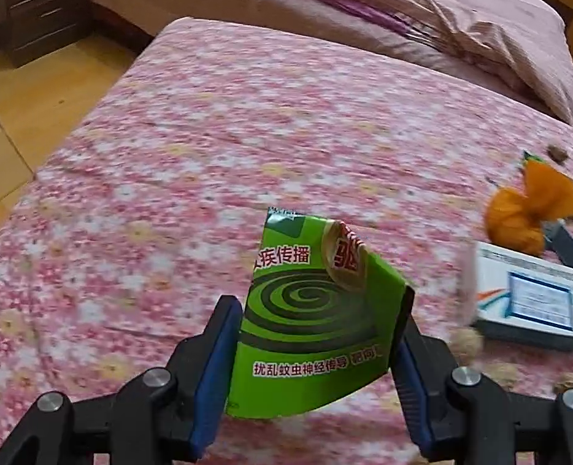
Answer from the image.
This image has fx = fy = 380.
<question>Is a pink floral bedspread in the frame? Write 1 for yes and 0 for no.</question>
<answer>1</answer>
